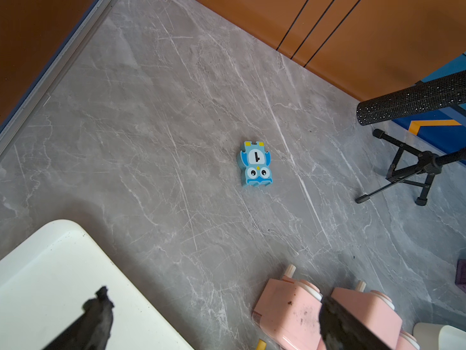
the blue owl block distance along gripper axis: 27.0 cm
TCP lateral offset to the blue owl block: right 5.7 cm
